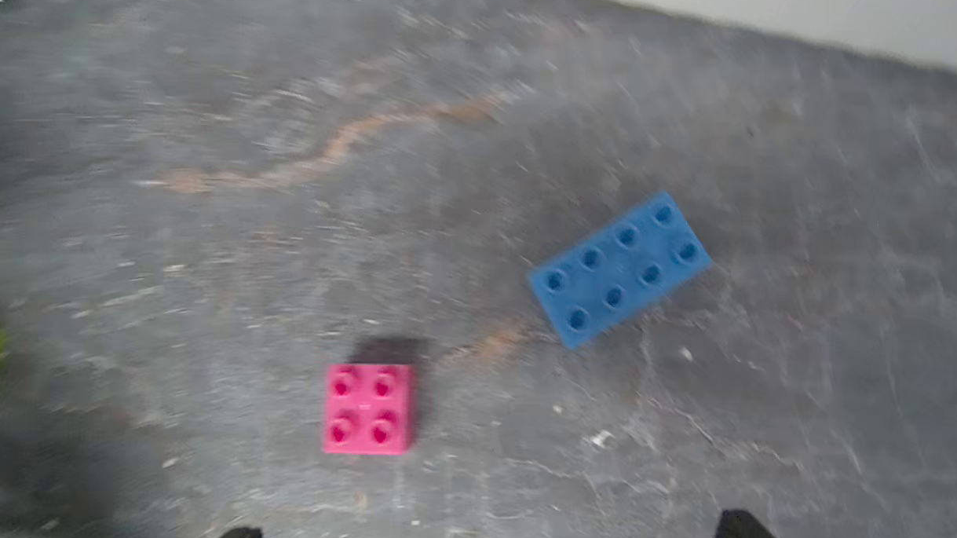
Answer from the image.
If the arm carries something sideways from the pink square brick near (x=369, y=408) to the blue oblong brick near (x=620, y=269), which direction does it move across the picture, left or right?
A. left B. right
B
After turning the image 90 degrees clockwise, is the pink square brick near (x=369, y=408) above or below the blue oblong brick near (x=620, y=269)?
A. below B. above
B
